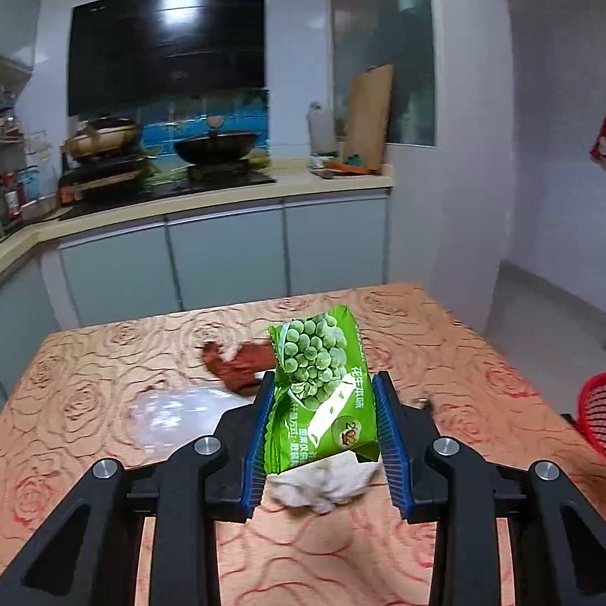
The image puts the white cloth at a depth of 8.8 in.
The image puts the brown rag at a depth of 12.7 in.
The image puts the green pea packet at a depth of 4.1 in.
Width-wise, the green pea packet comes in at 1.2 in.
